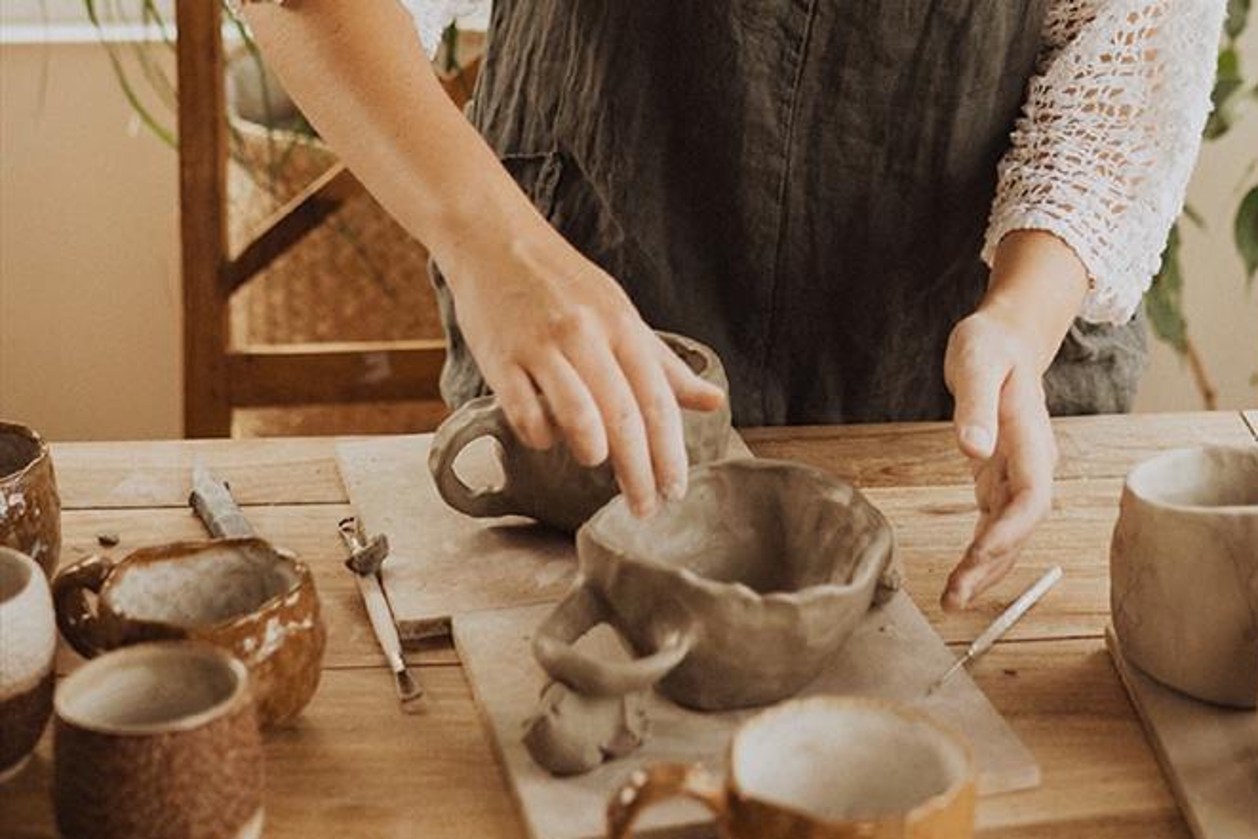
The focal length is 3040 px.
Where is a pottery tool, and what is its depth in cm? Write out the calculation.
Location: (377, 604)
Opposite edges: (351, 518), (412, 706)
Size in the image = sqrt((412 - 351)^2 + (706 - 518)^2) = 198 px
True size: about 9.1 cm
Distance = focal length * true size / size in the image = 3040 * 9.1 / 198 = 139.7 cm
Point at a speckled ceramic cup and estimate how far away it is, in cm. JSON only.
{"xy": [157, 775], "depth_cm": 110.4}
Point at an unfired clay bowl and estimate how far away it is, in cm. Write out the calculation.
Location: (710, 600)
Opposite edges: (528, 741), (870, 505)
Size in the image = sqrt((870 - 528)^2 + (741 - 505)^2) = 416 px
True size: about 16.9 cm
Distance = focal length * true size / size in the image = 3040 * 16.9 / 416 = 123.5 cm
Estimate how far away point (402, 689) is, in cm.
129.7
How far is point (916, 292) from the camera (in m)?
1.674
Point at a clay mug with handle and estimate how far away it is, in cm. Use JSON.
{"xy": [825, 834], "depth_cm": 107.2}
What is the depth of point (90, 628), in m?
1.228
